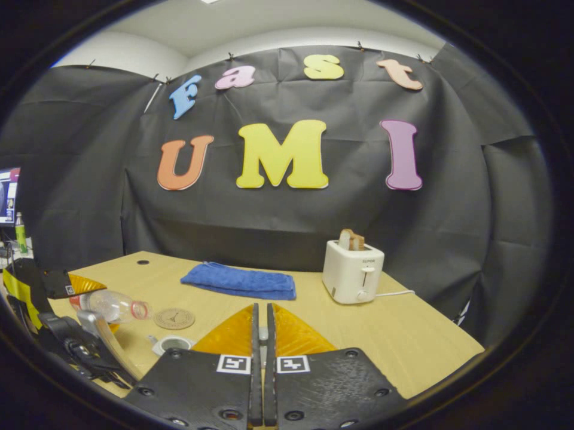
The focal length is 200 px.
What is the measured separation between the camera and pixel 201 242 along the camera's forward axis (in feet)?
2.479

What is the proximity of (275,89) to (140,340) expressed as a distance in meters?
1.104

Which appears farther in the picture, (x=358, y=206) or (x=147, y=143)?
(x=147, y=143)

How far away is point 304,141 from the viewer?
0.682m

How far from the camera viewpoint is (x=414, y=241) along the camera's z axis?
1.913 ft

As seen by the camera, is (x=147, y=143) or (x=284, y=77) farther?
(x=147, y=143)

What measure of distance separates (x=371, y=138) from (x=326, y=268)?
0.545 meters

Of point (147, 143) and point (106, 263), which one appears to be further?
point (147, 143)

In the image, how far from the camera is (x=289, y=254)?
701mm

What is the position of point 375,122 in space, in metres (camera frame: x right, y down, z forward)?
(0.351, -0.403, 0.606)

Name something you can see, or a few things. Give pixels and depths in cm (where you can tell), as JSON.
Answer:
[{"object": "wooden table", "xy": [407, 346]}, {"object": "white toaster", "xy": [353, 272], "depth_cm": 43.0}, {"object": "bottle", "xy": [111, 306]}, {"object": "folded blue cloth", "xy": [238, 280], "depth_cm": 54.2}, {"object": "open white teapot", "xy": [172, 343]}]

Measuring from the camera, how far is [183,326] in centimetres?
29.2

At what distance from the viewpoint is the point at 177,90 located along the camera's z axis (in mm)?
879

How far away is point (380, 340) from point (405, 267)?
1.379 feet

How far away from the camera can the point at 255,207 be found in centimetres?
71.3

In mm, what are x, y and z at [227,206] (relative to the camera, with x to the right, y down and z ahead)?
(-234, -37, 733)

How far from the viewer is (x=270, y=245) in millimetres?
703

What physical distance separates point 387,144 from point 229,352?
744 mm
